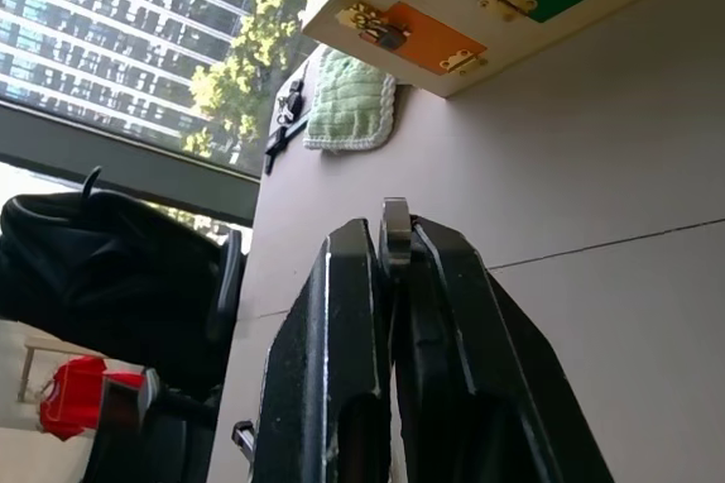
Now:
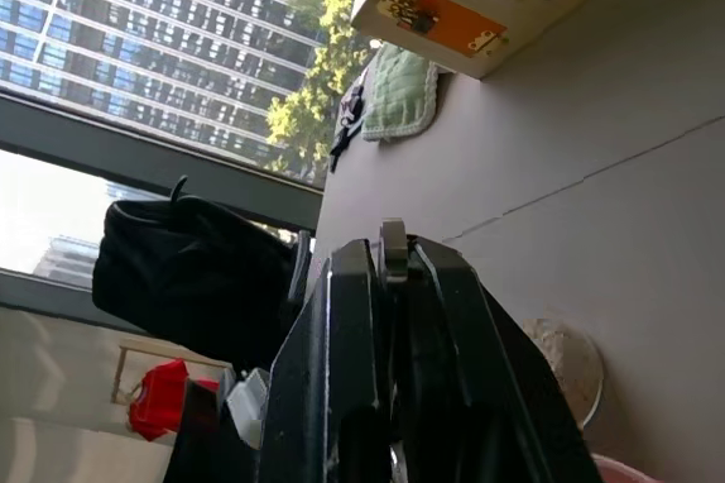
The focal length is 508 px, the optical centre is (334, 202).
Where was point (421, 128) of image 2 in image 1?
[374, 144]
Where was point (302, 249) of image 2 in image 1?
[233, 251]
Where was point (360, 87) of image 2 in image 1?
[300, 82]
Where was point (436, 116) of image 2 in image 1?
[393, 133]
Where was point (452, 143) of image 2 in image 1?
[412, 166]
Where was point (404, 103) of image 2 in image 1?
[356, 114]
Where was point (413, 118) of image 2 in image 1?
[366, 132]
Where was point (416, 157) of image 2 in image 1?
[367, 172]
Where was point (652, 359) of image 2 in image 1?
out of view
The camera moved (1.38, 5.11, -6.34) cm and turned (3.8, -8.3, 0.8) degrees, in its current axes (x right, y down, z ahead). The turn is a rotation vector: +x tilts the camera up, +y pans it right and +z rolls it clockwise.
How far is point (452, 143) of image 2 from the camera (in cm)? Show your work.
Same point in image 1: (412, 166)
Lens distortion: small
With the camera's turn undone = (412, 166) rotated by (-3.8, 8.3, -0.8) degrees = (489, 198)
Shift in y = 198 - 143 = 55 px
Pixels from centre = 198 - 202 = -4 px
Depth = (focal length * move down - pixels from centre * move ahead) / shift = (508 * 5.11 - (-4) * (-6.34)) / 55 = (2595.88 - 25.36) / 55 = 2570.52 / 55 = 46.7 cm
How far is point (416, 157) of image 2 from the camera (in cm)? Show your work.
Same point in image 1: (367, 172)
Lens distortion: small
With the camera's turn undone = (367, 172) rotated by (-3.8, 8.3, -0.8) degrees = (442, 205)
Shift in y = 205 - 157 = 48 px
Pixels from centre = 205 - 202 = 3 px
Depth = (focal length * move down - pixels from centre * move ahead) / shift = (508 * 5.11 - 3 * (-6.34)) / 48 = (2595.88 - (-19.02)) / 48 = 2614.9 / 48 = 54.5 cm
